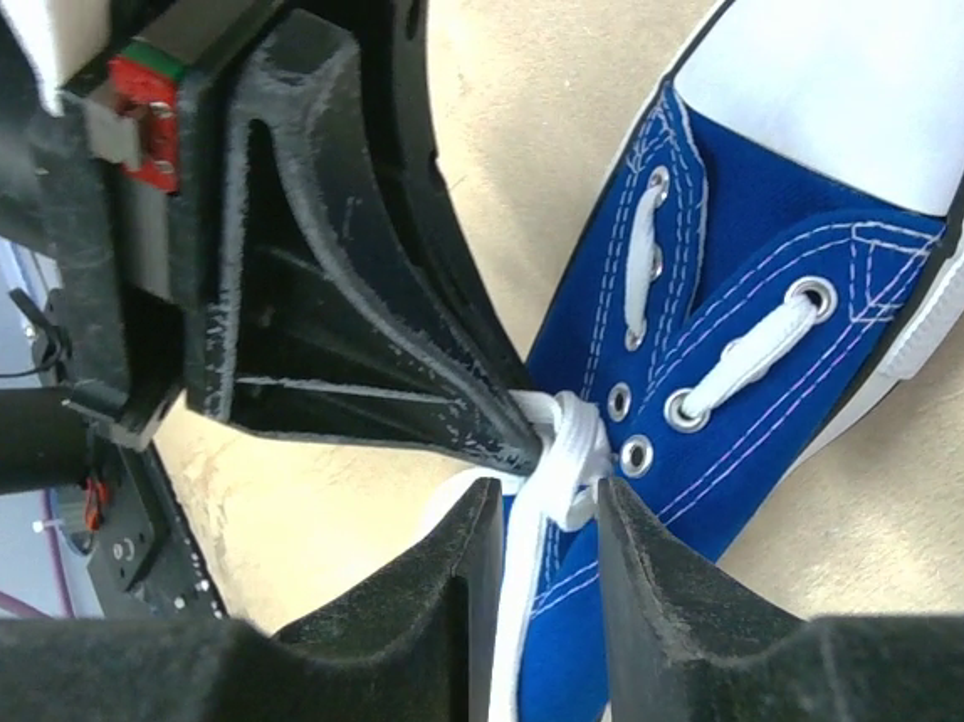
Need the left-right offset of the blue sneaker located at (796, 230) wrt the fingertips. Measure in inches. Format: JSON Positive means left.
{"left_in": -1.9}
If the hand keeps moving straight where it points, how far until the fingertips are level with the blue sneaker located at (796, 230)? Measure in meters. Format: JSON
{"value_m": 0.034}
